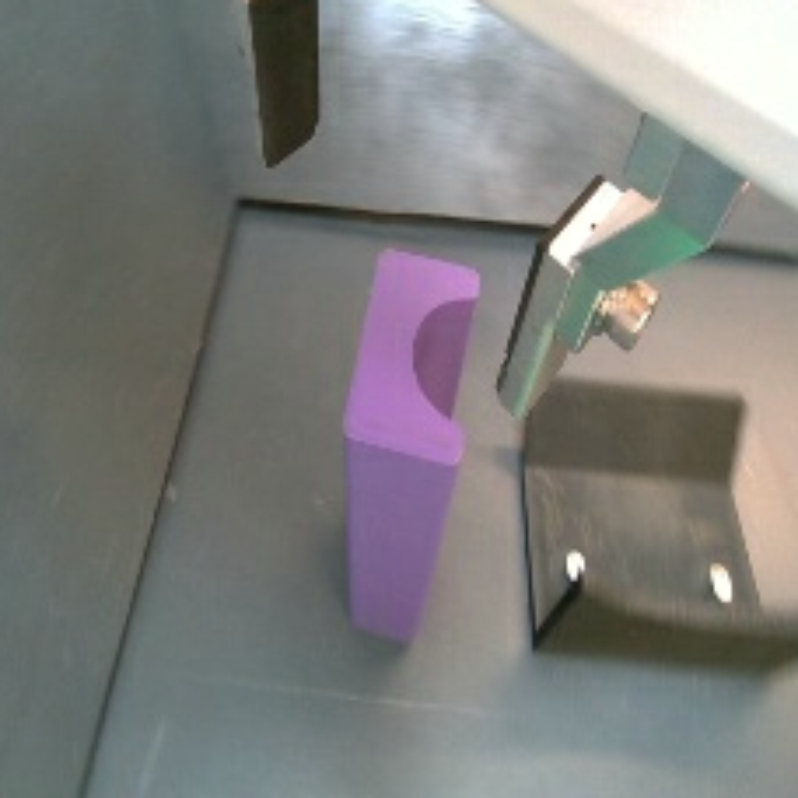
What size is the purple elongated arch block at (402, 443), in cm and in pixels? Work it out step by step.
True size ≈ 15.4 cm
Endpoints: (385, 634), (420, 258)
Size in pixels = sqrt((420 - 385)^2 + (634 - 258)^2) = 378 px
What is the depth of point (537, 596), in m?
0.284
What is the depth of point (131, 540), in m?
0.288
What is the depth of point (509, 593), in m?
0.292
